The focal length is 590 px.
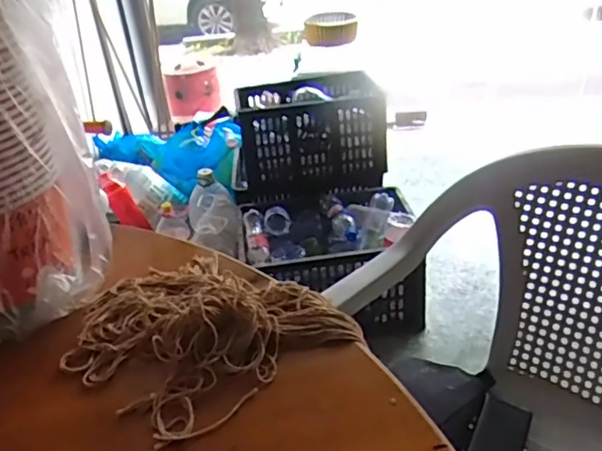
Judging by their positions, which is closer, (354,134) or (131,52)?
(354,134)

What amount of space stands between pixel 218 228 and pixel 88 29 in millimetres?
1192

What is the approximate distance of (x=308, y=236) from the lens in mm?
1739

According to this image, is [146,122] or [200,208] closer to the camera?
[200,208]

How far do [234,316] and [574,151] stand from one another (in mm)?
537

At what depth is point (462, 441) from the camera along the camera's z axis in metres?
0.895

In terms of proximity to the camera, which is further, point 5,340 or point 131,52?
point 131,52

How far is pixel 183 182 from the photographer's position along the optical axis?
83.90 inches

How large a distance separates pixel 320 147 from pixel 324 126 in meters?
0.067

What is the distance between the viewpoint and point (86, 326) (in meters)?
0.565

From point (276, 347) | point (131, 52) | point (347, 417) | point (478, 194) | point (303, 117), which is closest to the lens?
point (347, 417)

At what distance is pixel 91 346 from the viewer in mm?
547

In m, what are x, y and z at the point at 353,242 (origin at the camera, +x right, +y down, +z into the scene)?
(0.144, 0.048, 1.611)

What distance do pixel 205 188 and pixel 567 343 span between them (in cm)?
122.6

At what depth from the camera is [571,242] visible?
0.862m

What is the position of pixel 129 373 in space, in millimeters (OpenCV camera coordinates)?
(-152, 131, 520)

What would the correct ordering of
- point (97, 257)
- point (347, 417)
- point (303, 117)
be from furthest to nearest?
point (303, 117) > point (97, 257) > point (347, 417)

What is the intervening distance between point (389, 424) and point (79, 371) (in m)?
0.275

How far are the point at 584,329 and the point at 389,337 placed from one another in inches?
30.55

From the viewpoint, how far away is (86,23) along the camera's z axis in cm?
231.7

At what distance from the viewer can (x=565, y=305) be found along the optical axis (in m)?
0.882

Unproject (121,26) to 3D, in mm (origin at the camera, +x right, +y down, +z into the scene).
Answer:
(-767, -849, 2501)

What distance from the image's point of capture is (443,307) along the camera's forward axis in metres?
1.718
